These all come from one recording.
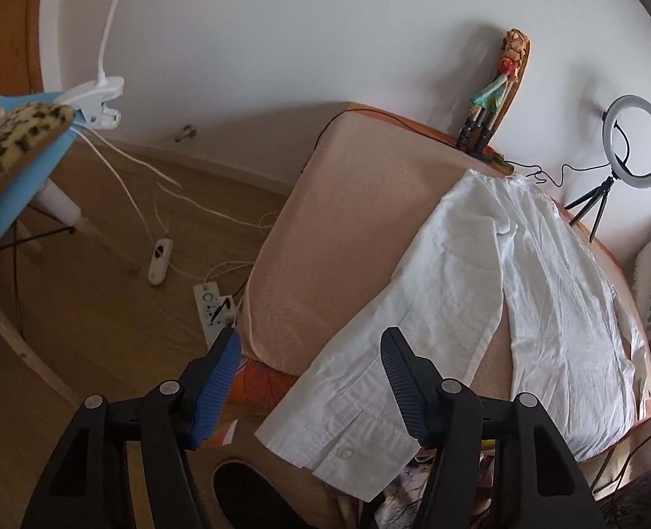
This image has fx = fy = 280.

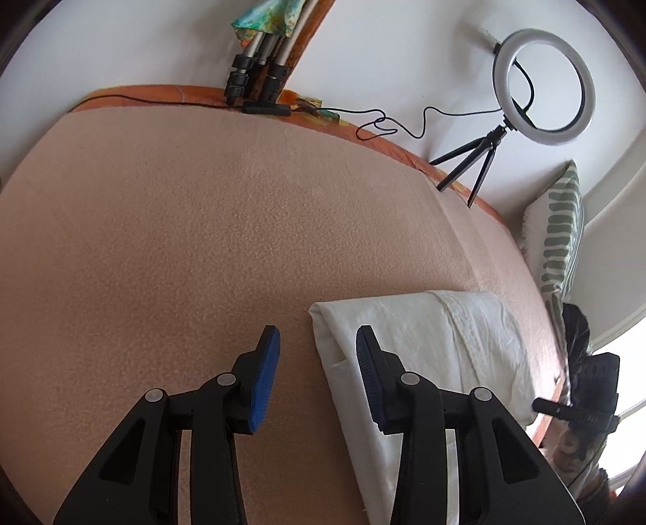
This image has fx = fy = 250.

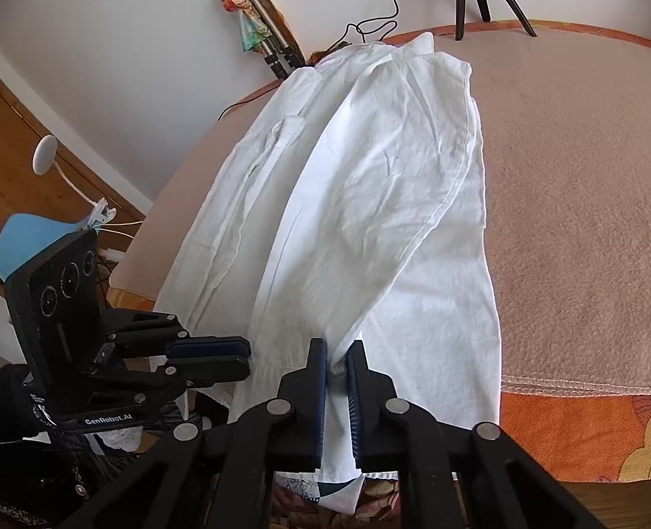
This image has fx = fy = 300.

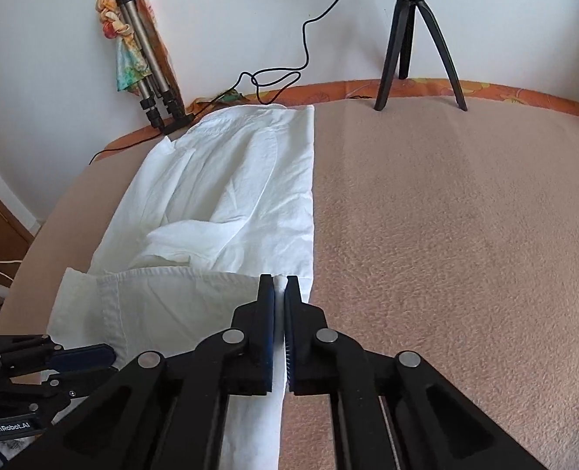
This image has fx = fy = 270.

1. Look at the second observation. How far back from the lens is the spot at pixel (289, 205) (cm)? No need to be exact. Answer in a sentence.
The range from the camera to the spot at pixel (289, 205) is 21 centimeters.
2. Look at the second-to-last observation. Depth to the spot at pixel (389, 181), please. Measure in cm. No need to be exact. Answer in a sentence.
The camera sees the spot at pixel (389, 181) at a depth of 21 centimeters.
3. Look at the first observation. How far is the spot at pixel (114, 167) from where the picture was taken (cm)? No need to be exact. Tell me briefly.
The depth of the spot at pixel (114, 167) is 74 centimeters.
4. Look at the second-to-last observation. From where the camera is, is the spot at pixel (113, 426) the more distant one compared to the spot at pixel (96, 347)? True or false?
false
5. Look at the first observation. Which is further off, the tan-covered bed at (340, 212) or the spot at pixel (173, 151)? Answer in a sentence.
Out of the tan-covered bed at (340, 212) and the spot at pixel (173, 151), the one further from the camera is the spot at pixel (173, 151).
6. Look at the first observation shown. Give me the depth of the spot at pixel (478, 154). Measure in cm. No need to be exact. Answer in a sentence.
The camera depth at the spot at pixel (478, 154) is 52 centimeters.
